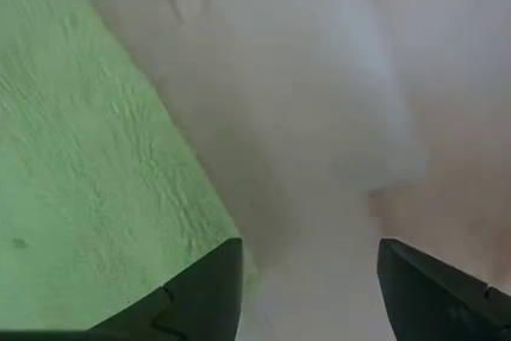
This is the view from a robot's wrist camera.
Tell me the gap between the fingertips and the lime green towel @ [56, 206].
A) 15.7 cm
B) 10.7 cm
B
